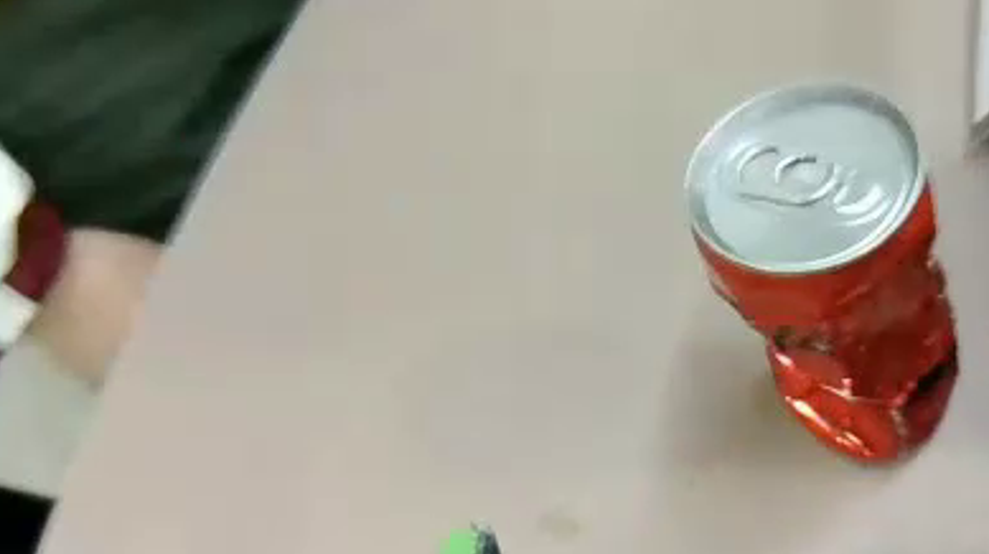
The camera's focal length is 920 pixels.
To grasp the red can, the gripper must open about forty-five millimetres.
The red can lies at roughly one hundred seventy-five millimetres from the camera.
